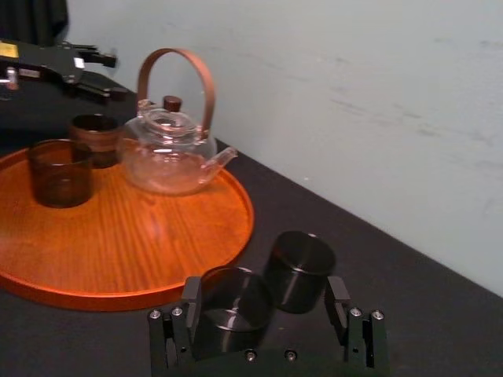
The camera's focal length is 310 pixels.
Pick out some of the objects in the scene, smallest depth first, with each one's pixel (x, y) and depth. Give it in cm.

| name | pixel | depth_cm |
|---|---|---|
| dark glass cup | [237, 308] | 29.5 |
| round wooden tray | [126, 247] | 33.3 |
| dark glass cup | [60, 171] | 33.6 |
| dark glass cup | [299, 264] | 35.9 |
| glass teapot | [160, 150] | 40.6 |
| dark glass cup | [100, 133] | 42.0 |

